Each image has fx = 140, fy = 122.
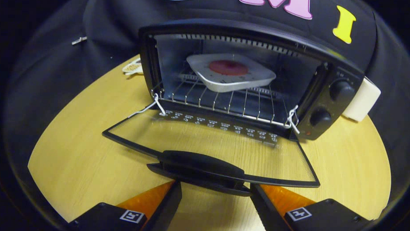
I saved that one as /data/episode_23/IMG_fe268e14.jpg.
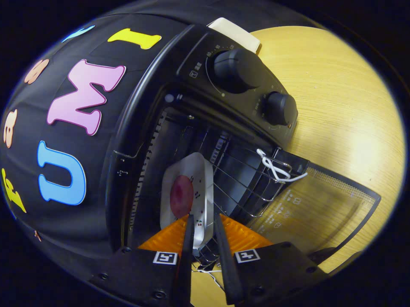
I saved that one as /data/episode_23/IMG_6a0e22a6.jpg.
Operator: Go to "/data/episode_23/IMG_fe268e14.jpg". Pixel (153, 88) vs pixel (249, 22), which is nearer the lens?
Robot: Pixel (153, 88)
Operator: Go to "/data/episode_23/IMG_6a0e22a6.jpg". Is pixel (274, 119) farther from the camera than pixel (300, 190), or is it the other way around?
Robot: Pixel (300, 190)
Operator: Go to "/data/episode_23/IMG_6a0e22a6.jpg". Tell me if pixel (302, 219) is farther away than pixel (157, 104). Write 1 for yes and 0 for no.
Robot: 1
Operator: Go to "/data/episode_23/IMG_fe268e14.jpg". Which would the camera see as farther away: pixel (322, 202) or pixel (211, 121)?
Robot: Pixel (211, 121)
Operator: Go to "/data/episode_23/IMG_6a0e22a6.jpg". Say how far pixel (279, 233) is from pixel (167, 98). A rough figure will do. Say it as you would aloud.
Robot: Twenty centimetres
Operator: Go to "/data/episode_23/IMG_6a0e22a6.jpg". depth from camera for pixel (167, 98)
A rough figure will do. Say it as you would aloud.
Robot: Seven centimetres
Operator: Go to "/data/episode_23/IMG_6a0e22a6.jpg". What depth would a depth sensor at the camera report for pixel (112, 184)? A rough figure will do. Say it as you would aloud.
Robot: Eight centimetres
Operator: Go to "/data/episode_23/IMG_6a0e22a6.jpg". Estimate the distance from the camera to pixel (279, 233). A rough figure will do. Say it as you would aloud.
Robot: Thirteen centimetres
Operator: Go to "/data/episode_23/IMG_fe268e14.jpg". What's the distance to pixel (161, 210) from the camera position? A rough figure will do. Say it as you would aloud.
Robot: Eight centimetres
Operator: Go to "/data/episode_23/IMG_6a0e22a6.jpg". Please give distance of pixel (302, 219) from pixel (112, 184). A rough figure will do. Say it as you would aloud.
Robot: Nineteen centimetres
